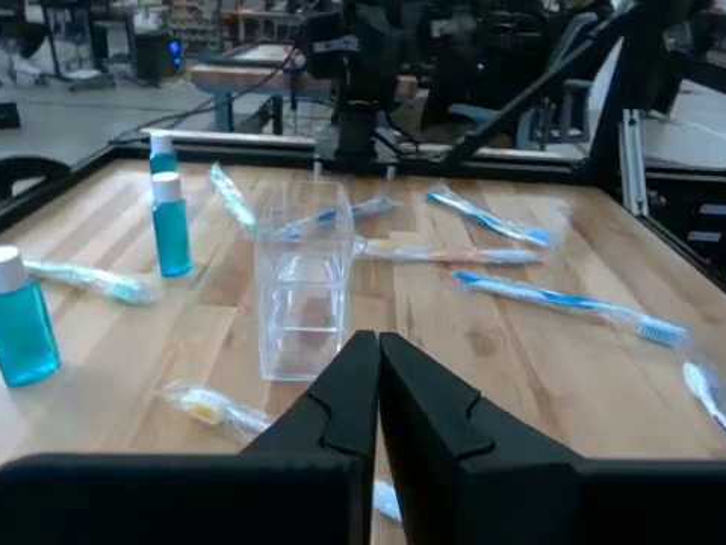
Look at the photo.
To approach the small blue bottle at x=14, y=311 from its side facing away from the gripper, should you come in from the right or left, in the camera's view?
left
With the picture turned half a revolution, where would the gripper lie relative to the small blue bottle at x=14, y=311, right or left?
left
